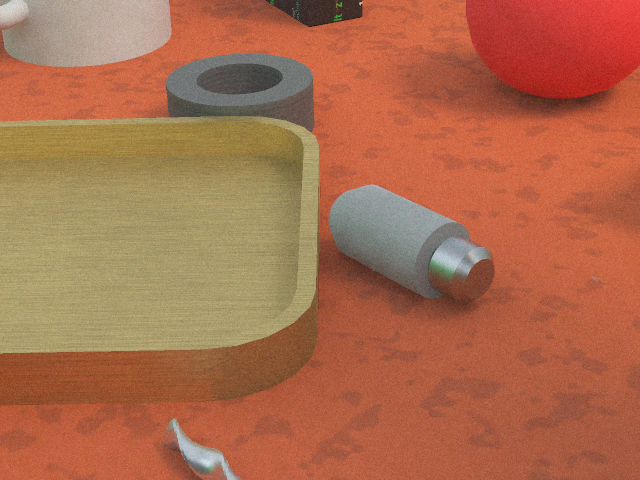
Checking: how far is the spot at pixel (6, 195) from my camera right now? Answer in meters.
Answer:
0.409 m.
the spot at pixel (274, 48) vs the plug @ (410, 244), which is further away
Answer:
The spot at pixel (274, 48).
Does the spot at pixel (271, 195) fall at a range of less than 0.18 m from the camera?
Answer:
No.
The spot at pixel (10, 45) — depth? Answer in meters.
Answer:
0.537 m.
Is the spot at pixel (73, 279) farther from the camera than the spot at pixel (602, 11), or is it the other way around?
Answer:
The spot at pixel (602, 11).
